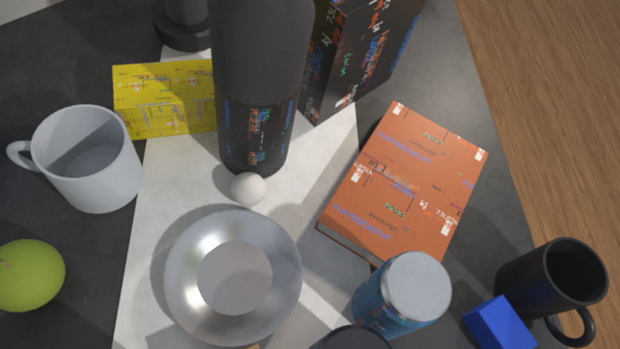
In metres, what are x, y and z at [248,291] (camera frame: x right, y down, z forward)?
(-0.068, 0.127, 0.468)

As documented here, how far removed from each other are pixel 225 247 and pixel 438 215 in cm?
25.5

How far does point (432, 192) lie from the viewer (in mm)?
532

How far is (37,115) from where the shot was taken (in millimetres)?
533

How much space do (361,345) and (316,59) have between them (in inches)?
12.10

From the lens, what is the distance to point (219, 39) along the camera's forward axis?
13.47 inches

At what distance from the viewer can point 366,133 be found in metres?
0.594

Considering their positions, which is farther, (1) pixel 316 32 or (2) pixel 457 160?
(2) pixel 457 160

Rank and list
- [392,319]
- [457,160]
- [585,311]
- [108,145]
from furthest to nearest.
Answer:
[457,160] → [108,145] → [585,311] → [392,319]

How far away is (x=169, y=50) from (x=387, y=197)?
14.43 inches

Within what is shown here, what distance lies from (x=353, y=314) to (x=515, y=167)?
136.4 centimetres

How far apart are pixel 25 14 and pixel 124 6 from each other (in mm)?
131

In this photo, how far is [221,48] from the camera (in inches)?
13.78

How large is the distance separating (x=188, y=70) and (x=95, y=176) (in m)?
0.170

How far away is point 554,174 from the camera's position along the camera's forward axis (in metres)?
1.624

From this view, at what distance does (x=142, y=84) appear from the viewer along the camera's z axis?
0.494 meters

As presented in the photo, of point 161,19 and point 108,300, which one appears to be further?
point 161,19

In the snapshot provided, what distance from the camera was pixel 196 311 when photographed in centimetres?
44.4

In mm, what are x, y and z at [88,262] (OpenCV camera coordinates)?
(-239, 95, 463)

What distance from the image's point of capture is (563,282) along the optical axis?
1.635ft

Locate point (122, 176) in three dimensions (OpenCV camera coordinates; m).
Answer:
(-0.198, 0.003, 0.454)

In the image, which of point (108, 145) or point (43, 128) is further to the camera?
point (108, 145)

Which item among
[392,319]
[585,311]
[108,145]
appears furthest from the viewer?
[108,145]
